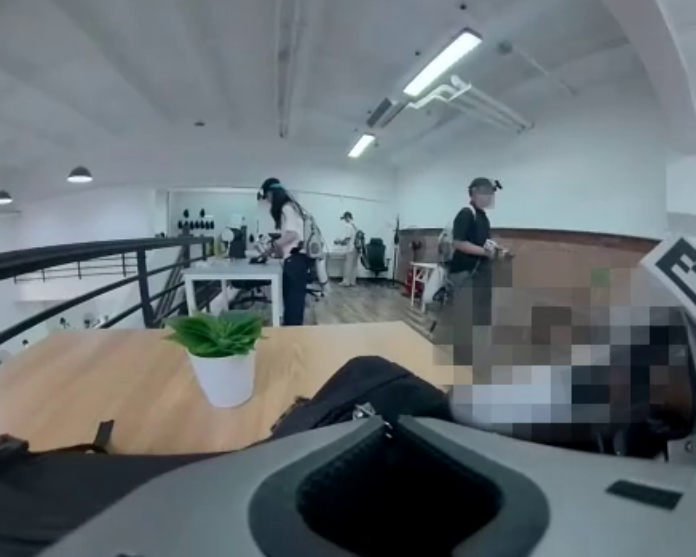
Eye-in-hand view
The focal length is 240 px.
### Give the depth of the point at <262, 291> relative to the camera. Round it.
~383 centimetres

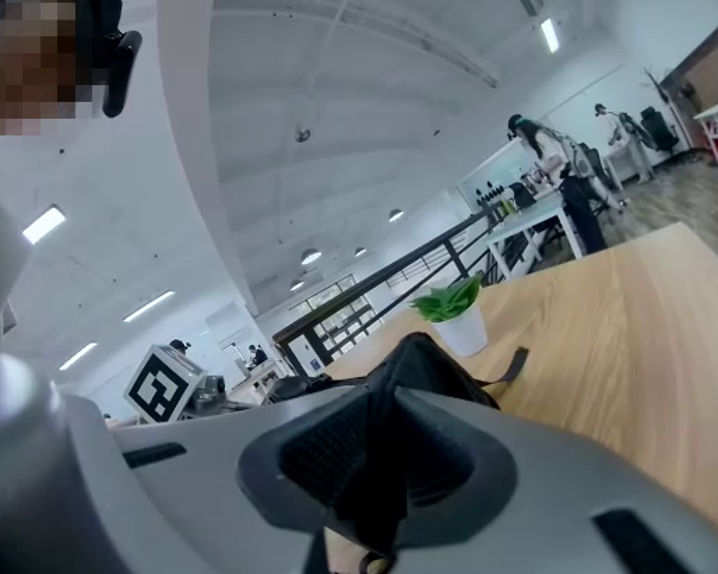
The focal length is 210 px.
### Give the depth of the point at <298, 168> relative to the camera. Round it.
~374 centimetres

